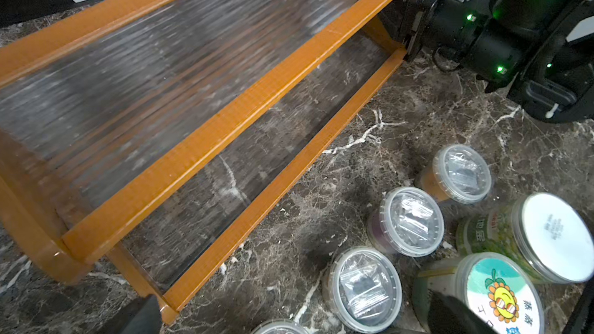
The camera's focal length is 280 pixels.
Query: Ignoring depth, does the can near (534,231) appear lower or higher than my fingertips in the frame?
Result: Higher
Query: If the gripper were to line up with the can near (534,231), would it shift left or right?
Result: Right
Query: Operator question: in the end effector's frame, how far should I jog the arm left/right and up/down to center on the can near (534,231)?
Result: 242 mm to the right; 109 mm down
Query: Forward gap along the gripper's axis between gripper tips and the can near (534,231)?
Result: 156 mm
